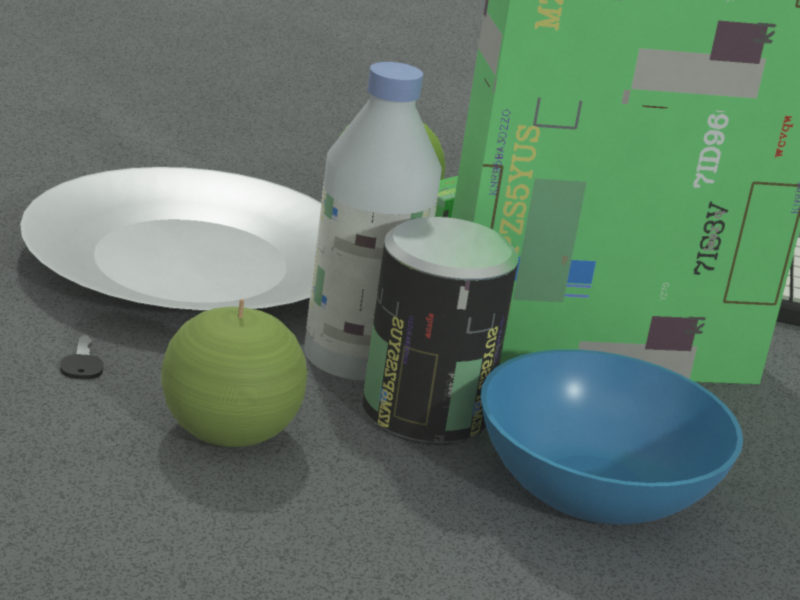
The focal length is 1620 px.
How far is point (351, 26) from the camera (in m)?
1.595
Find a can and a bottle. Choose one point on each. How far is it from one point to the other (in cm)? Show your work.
Can: pixel (437, 328), depth: about 86.9 cm
Bottle: pixel (361, 213), depth: about 91.5 cm
Offset across the image: about 7.6 cm
Depth offset = 91.5 - 86.9 = 4.6 cm
Total distance = sqrt(offset across the image^2 + depth offset^2) = sqrt(7.6^2 + 4.6^2) = 8.9 cm
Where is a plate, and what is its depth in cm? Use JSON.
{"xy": [178, 237], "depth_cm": 109.7}
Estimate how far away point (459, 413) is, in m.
0.896
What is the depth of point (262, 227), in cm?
112.2
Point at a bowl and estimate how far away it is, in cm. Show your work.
Pixel: (608, 434)
Opposite edges: (484, 417), (735, 459)
Size in the image = sqrt((735 - 484)^2 + (459 - 417)^2) = 254 px
Real size: about 13.1 cm
Depth = focal length * real size / size in the image = 1620 * 13.1 / 254 = 83.6 cm
